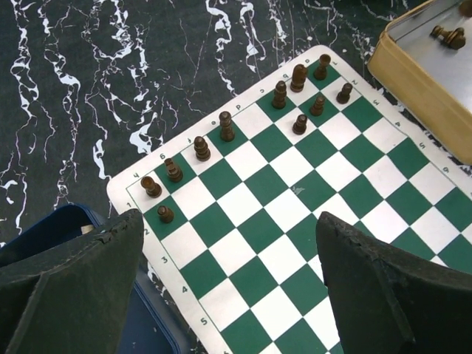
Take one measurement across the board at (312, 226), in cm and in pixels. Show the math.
True size ~ 33.3 cm
Edges: (182, 313), (434, 146)
Apparent size = sqrt((434 - 182)**2 + (313 - 146)**2) = 302 px
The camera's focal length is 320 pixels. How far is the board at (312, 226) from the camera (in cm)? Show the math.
Depth = focal length * true size / apparent size = 320 * 33.3 / 302 = 35.3 cm
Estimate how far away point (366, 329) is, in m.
0.094
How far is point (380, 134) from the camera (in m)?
0.372
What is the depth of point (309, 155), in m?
0.366
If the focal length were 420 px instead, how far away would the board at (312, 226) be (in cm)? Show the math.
Depth = focal length * true size / apparent size = 420 * 33.3 / 302 = 46.3 cm
